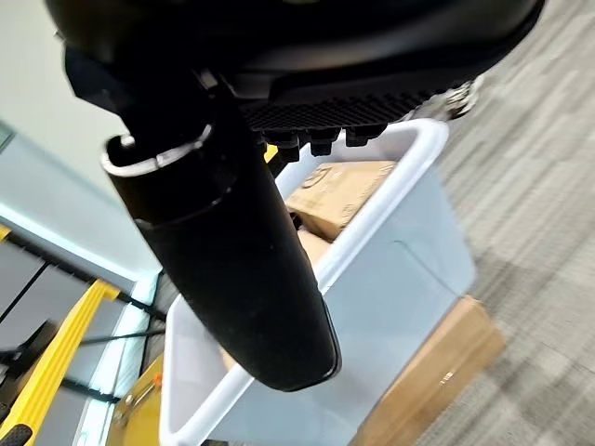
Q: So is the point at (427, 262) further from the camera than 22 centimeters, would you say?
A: Yes
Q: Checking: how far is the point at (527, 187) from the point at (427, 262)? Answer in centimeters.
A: 56.8 centimeters
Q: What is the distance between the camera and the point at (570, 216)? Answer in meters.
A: 0.603 meters
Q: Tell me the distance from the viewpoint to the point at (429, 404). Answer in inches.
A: 17.9 inches
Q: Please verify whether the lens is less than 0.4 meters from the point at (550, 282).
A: No
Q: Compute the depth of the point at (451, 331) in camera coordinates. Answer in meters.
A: 0.430 meters
